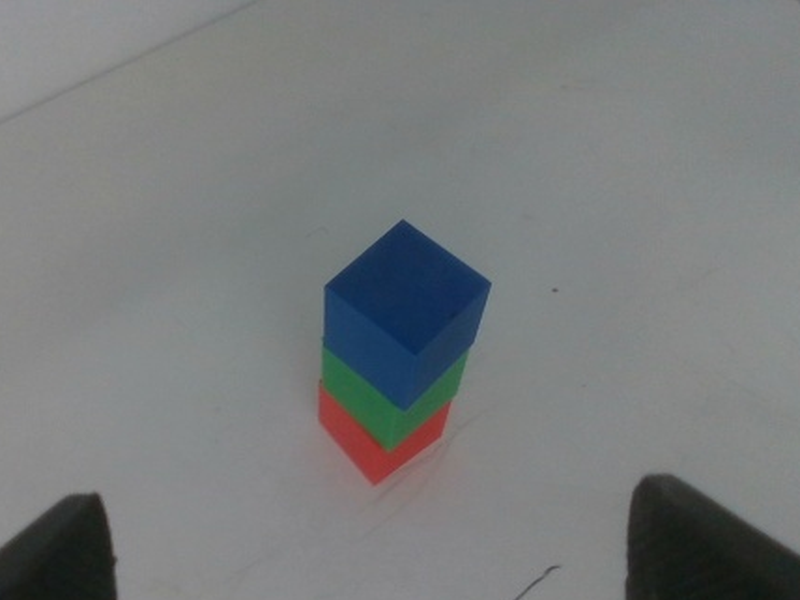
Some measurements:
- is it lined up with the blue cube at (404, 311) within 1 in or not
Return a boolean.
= false
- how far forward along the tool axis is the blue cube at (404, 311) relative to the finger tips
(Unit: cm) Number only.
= 22.2
